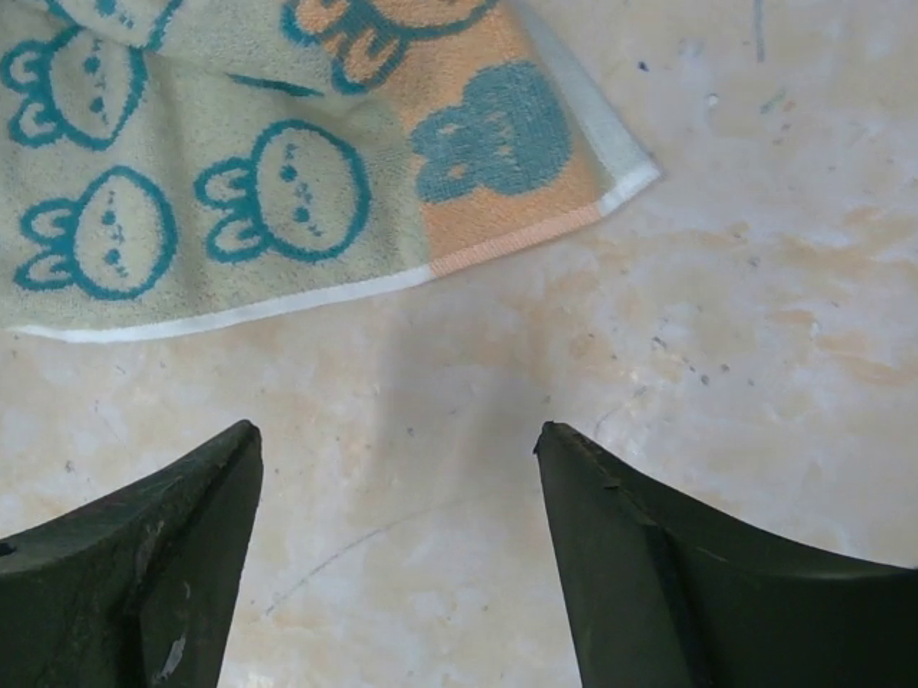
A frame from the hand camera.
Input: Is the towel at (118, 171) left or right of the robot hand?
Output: left
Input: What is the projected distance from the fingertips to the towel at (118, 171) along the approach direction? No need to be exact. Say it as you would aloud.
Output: twelve centimetres
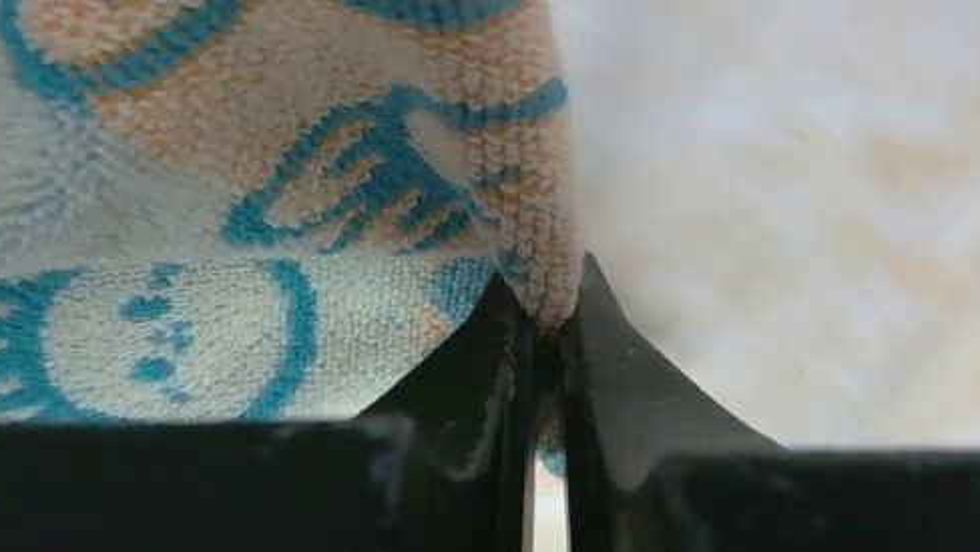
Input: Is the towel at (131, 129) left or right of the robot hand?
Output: left
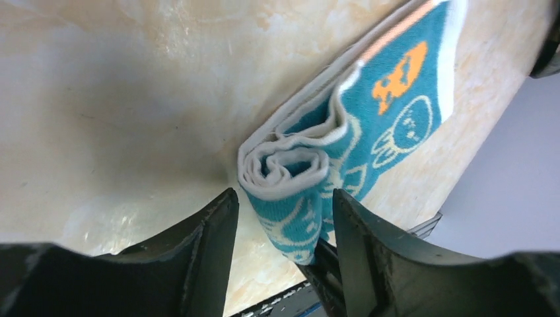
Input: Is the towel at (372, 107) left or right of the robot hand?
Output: right
